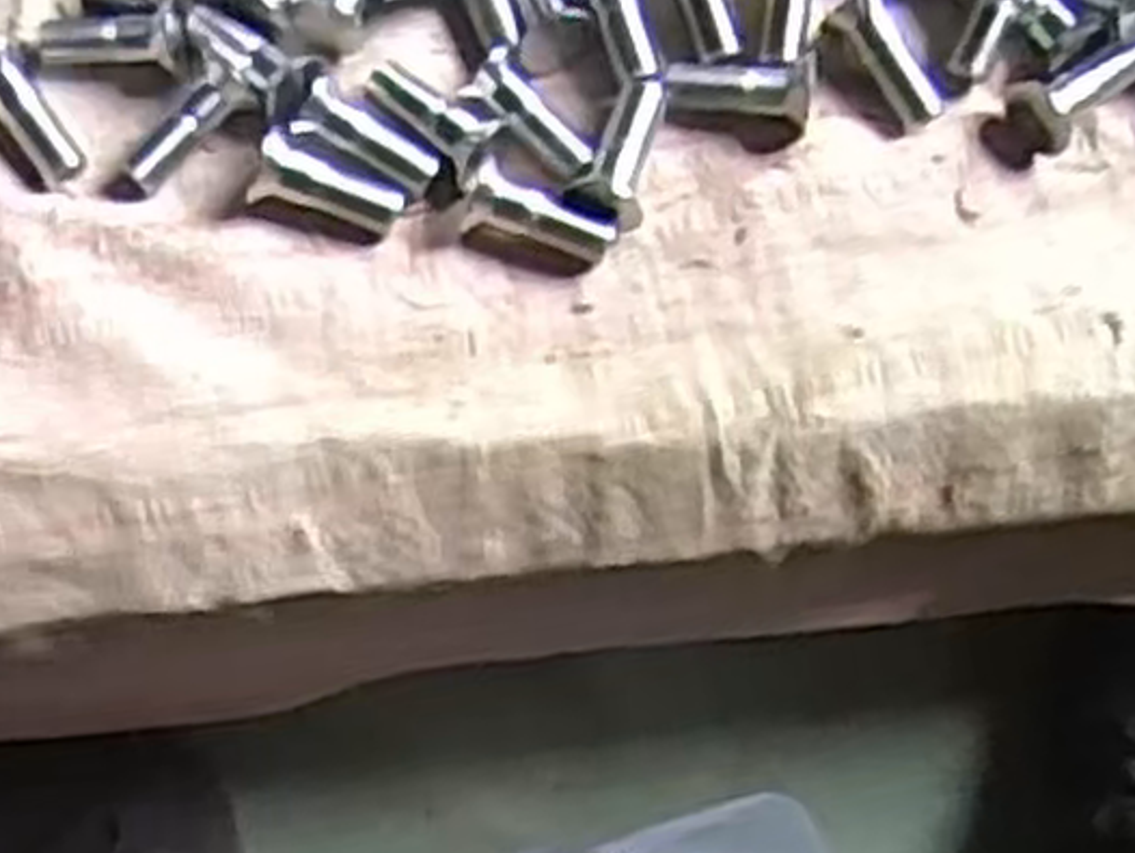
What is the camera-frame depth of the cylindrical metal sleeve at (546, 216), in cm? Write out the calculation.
Edges: (463, 187), (604, 258)
Actual span across the line of sight ≈ 3.7 cm
Span in the image = √((604 - 463)² + (258 - 187)²) = 158 px
Focal length ≈ 1690 px
Distance = focal length × actual span / span in the image = 1690 × 3.7 / 158 = 39.6 cm
